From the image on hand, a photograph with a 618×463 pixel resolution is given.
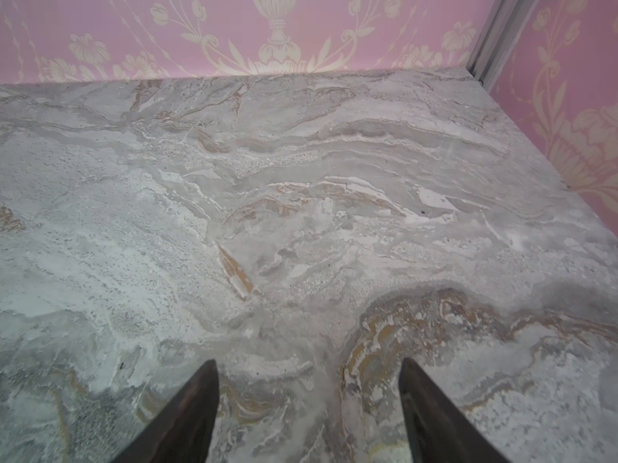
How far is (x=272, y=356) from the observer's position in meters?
0.17

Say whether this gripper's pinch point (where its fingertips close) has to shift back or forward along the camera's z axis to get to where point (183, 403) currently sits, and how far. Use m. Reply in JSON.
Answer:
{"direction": "back", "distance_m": 0.023}

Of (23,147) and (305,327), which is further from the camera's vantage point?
(23,147)

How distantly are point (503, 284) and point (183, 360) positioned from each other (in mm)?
231

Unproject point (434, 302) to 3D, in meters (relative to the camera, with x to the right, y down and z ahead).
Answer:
(0.090, 0.048, 0.189)

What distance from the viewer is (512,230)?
22.5 cm

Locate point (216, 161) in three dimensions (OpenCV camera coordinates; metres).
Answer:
(-0.097, -0.069, 0.273)

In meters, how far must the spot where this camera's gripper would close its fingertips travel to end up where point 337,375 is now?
0.08

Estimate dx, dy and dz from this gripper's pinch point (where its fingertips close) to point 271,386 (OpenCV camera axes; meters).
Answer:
(-0.021, 0.038, 0.061)

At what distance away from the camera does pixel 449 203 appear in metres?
0.24

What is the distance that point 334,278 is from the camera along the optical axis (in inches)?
7.84

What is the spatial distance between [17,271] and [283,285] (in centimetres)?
20.8

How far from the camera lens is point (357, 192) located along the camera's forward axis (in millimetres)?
249

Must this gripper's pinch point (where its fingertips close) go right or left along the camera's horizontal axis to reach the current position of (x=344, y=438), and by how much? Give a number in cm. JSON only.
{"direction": "right", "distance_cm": 2.1}

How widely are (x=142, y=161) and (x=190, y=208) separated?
0.298 feet

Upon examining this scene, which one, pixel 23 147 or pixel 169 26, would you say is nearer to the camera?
pixel 23 147

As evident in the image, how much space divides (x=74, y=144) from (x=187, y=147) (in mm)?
130

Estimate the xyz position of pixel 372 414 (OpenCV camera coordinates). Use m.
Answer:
(0.036, 0.098, 0.151)

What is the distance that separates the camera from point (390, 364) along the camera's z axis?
0.17 meters

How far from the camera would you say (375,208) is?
239mm

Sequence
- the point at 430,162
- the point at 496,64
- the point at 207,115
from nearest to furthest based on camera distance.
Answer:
the point at 430,162, the point at 207,115, the point at 496,64

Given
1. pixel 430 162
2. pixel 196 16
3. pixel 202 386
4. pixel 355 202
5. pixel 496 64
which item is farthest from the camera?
pixel 496 64

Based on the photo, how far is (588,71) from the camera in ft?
0.94

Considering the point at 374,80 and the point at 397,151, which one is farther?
the point at 374,80

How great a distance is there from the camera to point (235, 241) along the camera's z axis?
218 mm

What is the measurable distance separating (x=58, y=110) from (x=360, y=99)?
390mm

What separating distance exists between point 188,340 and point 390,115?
310 mm
